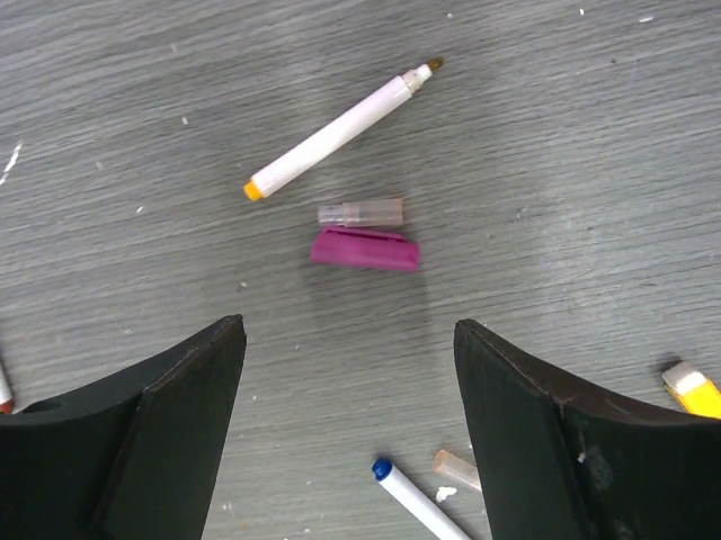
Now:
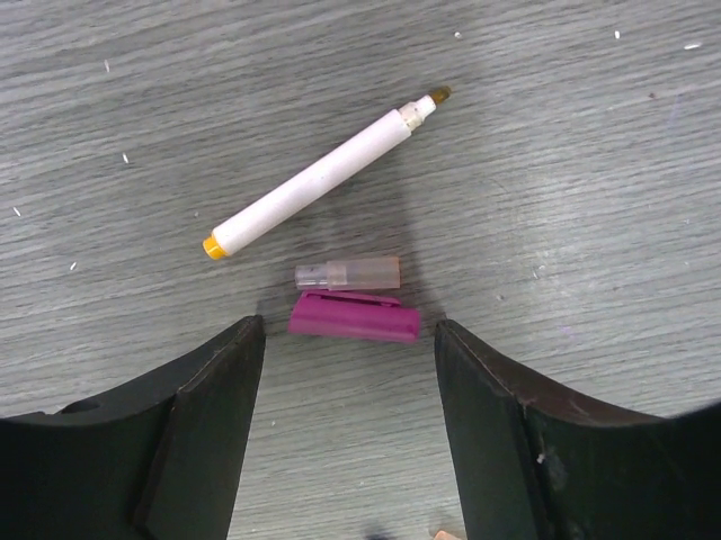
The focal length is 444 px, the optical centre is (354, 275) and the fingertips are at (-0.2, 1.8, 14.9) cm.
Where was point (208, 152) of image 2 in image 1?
[250, 114]
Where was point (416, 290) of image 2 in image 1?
[418, 229]
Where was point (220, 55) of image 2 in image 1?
[261, 37]
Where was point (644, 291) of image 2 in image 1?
[615, 231]
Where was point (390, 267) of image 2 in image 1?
[395, 206]
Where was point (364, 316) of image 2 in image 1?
[373, 250]
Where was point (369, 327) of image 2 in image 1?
[377, 259]
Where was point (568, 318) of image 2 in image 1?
[549, 255]
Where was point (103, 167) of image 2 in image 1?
[167, 127]
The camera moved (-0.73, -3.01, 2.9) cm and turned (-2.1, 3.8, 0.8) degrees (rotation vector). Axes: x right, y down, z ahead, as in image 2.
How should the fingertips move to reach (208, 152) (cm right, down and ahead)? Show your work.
In image 1: (250, 114)
Lens distortion: small
With the camera's turn undone = (250, 114) rotated by (2.1, -3.8, -0.8) degrees = (214, 94)
Shift in y = 94 - 152 = -58 px
Pixels from centre = 94 - 275 = -181 px
Depth = (focal length × move down - pixels from centre × move ahead) / shift = (444 × (-3.01) - (-181) × 2.9) / (-58) = (-1336.44 - (-524.9)) / (-58) = -811.54 / (-58) = 14.0 cm
Right of the camera = (x - centre x) × depth / focal length = (208 - 354) × 14.0 / 444 = -4.6 cm
Down from the camera = (y - centre y) × depth / focal length = (152 - 275) × 14.0 / 444 = -3.9 cm
From the fingertips = (right, down, depth) - fingertips = (-4.6, -3.9, 14.0) - (-0.2, 1.8, 14.9) = (-4.4, -5.7, -0.9) cm
If I closed now, would that point be between the fingertips? no
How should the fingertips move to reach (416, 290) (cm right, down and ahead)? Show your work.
In image 1: (418, 229)
Lens distortion: small
With the camera's turn undone = (418, 229) rotated by (2.1, -3.8, -0.8) degrees = (388, 212)
Shift in y = 212 - 290 = -78 px
Pixels from centre = 212 - 275 = -63 px
Depth = (focal length × move down - pixels from centre × move ahead) / shift = (444 × (-3.01) - (-63) × 2.9) / (-78) = (-1336.44 - (-182.7)) / (-78) = -1153.74 / (-78) = 14.8 cm
Right of the camera = (x - centre x) × depth / focal length = (416 - 354) × 14.8 / 444 = 2.1 cm
Down from the camera = (y - centre y) × depth / focal length = (290 - 275) × 14.8 / 444 = 0.5 cm
From the fingertips = (right, down, depth) - fingertips = (2.1, 0.5, 14.8) - (-0.2, 1.8, 14.9) = (2.3, -1.3, -0.1) cm
If I closed now, would that point be between the fingertips? maybe
